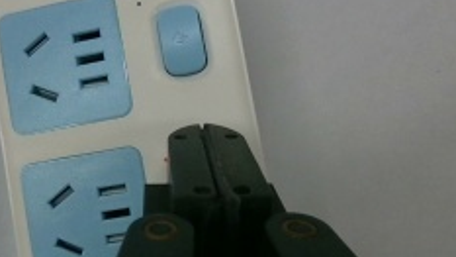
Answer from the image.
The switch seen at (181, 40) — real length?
2 cm
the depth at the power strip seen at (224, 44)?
11 cm
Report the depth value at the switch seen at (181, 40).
11 cm
